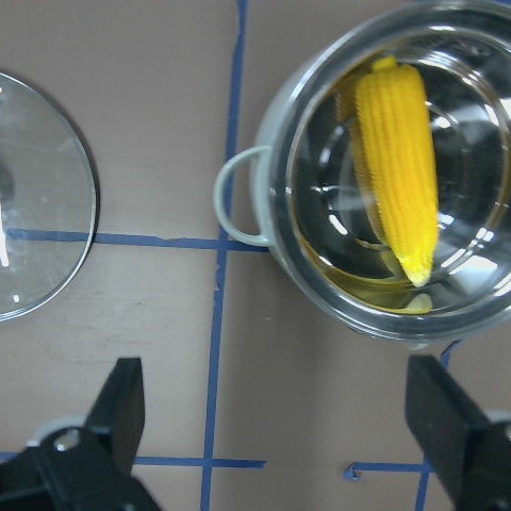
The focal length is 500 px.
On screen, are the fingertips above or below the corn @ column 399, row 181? The fingertips appear below the corn @ column 399, row 181 in the 2D image.
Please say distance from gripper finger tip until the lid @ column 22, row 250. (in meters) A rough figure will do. The fingertips are 0.38m from the lid @ column 22, row 250.
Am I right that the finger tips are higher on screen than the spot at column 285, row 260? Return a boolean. False.
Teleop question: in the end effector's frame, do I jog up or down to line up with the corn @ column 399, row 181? Move up.
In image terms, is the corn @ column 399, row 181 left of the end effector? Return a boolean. false
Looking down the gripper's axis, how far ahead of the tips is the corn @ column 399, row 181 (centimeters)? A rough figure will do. 24cm in the pointing direction.
